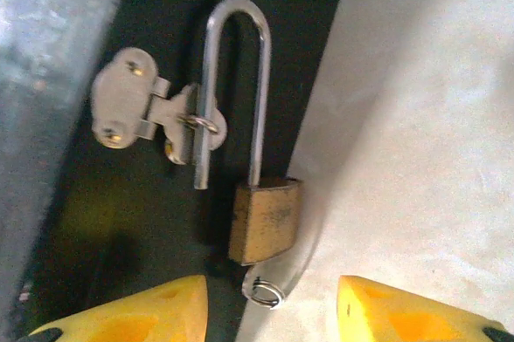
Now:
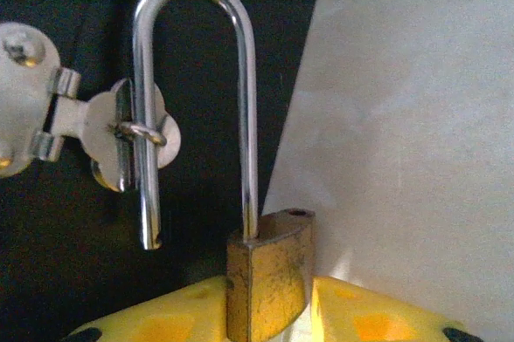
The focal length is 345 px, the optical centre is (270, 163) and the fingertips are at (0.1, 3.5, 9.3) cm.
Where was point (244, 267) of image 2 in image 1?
[246, 204]
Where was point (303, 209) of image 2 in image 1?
[298, 178]
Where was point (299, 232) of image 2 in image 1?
[288, 189]
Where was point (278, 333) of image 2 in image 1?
[264, 260]
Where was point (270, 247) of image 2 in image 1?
[266, 193]
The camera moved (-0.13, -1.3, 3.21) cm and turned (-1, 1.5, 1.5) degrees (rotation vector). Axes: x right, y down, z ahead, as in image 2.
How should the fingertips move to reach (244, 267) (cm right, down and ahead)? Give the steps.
Match in image 1: (246, 204)
Lens distortion: small
With the camera's turn undone = (246, 204) rotated by (1, -1.5, -1.5) degrees = (238, 199)
Shift in y = 199 - 267 = -68 px
Pixels from centre = 199 - 163 = 36 px
Depth = (focal length · move down - pixels from centre · move ahead) / shift = (345 · (-1.3) - 36 · 3.21) / (-68) = (-448.5 - 115.56) / (-68) = -564.06 / (-68) = 8.3 cm
Right of the camera = (x - centre x) · depth / focal length = (244 - 270) · 8.3 / 345 = -0.6 cm
Down from the camera = (y - centre y) · depth / focal length = (267 - 163) · 8.3 / 345 = 2.5 cm
From the fingertips = (right, down, depth) - fingertips = (-0.6, 2.5, 8.3) - (0.1, 3.5, 9.3) = (-0.7, -1.0, -1.0) cm
Between the fingers? maybe
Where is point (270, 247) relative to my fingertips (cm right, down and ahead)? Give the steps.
Match in image 1: (266, 193)
Lens distortion: small
With the camera's turn undone = (266, 193) rotated by (1, -1.5, -1.5) degrees = (258, 187)
Shift in y = 187 - 247 = -60 px
Pixels from centre = 187 - 163 = 24 px
Depth = (focal length · move down - pixels from centre · move ahead) / shift = (345 · (-1.3) - 24 · 3.21) / (-60) = (-448.5 - 77.04) / (-60) = -525.54 / (-60) = 8.8 cm
Right of the camera = (x - centre x) · depth / focal length = (270 - 270) · 8.8 / 345 = 0.0 cm
Down from the camera = (y - centre y) · depth / focal length = (247 - 163) · 8.8 / 345 = 2.1 cm
From the fingertips = (right, down, depth) - fingertips = (0.0, 2.1, 8.8) - (0.1, 3.5, 9.3) = (-0.1, -1.4, -0.5) cm
Between the fingers? maybe
